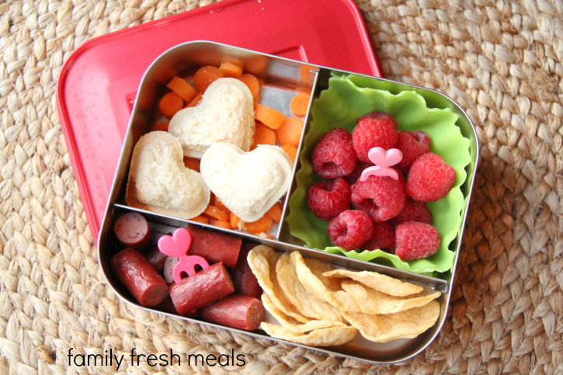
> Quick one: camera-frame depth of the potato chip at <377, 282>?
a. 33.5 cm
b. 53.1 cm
a
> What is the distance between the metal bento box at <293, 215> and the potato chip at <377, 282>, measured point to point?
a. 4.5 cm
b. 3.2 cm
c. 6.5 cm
c
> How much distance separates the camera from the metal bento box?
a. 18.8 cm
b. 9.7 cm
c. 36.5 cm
c
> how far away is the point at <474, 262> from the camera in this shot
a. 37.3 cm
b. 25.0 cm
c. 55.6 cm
a
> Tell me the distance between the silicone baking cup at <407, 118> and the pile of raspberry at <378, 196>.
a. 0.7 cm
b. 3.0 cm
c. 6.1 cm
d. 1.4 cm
c
